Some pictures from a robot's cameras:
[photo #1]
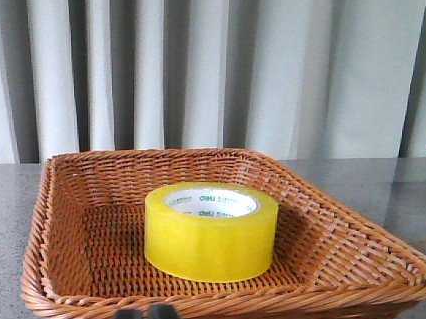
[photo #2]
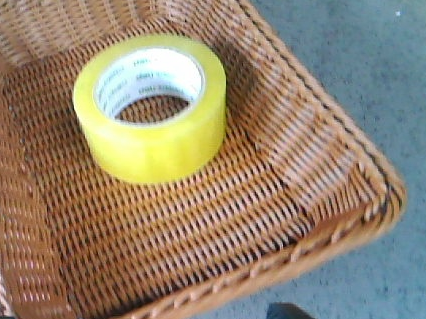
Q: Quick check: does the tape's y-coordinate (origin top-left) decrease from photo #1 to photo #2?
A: yes
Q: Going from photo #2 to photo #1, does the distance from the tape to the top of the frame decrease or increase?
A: increase
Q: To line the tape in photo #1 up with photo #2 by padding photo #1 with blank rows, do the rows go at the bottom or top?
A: bottom
